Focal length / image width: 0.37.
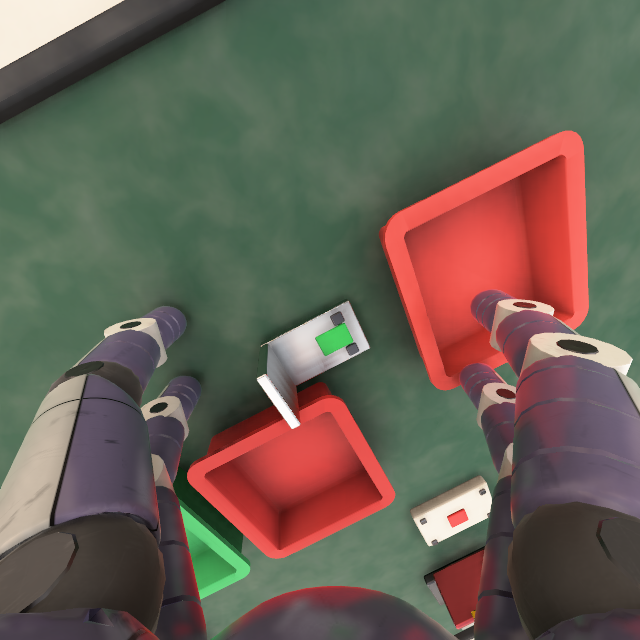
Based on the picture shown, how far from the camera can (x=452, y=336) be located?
0.805ft

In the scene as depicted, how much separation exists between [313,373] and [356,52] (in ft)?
0.741

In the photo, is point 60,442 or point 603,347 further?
point 603,347

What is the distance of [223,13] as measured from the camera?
0.148 meters

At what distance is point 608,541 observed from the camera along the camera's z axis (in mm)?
41

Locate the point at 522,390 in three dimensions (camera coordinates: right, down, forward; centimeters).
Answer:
(6.9, 2.4, 9.0)

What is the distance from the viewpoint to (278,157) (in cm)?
17.6

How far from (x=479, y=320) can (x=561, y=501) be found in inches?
5.55

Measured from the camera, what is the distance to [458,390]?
10.78 inches

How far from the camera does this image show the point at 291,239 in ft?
0.642

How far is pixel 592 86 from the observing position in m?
0.192

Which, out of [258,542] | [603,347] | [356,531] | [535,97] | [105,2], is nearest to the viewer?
[603,347]

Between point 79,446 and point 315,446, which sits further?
point 315,446

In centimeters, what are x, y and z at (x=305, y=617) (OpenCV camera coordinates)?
(-0.2, 3.8, 3.3)

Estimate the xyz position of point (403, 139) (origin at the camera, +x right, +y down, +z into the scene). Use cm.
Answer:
(5.9, -12.7, 18.4)

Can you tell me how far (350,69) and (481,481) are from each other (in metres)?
0.426

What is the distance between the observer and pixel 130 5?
0.134m

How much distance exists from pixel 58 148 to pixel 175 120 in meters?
0.071

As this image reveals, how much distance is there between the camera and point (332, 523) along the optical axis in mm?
255

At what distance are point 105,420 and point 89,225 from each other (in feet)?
0.528

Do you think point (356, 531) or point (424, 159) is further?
point (356, 531)

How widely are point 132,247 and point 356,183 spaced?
0.164 m

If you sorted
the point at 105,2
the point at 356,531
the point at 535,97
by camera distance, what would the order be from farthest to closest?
1. the point at 105,2
2. the point at 356,531
3. the point at 535,97
